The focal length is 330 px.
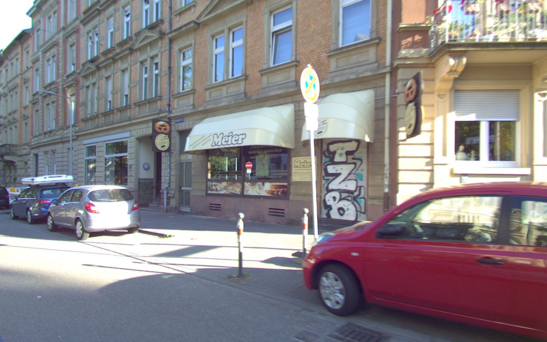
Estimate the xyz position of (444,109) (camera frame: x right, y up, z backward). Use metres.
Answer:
(4.27, 1.49, -8.52)

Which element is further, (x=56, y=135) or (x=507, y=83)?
(x=56, y=135)

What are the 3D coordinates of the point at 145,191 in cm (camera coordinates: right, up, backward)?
(-703, -106, -1751)

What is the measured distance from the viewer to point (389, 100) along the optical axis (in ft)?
28.6

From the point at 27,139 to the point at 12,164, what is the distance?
15.6ft

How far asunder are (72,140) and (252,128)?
59.2ft

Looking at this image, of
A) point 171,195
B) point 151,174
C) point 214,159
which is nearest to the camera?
point 214,159

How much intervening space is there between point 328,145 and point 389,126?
6.35 ft

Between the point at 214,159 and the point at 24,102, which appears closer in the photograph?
the point at 214,159

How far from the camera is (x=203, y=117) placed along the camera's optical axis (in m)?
13.5

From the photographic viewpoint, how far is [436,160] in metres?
8.44

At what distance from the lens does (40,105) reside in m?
26.6

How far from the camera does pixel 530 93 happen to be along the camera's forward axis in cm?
848

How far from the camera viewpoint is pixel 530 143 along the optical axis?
27.7ft

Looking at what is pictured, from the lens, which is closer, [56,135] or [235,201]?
[235,201]

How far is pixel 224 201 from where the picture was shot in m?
12.5

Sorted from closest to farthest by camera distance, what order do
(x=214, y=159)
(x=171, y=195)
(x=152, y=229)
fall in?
(x=152, y=229), (x=214, y=159), (x=171, y=195)

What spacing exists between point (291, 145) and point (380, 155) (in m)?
2.80

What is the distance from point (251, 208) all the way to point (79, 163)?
15.9m

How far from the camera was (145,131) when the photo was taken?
16.2 m

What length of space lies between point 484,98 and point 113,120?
17.7 meters

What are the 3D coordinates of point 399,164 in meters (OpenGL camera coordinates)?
(3.22, 0.15, -8.64)

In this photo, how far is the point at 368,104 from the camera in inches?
350
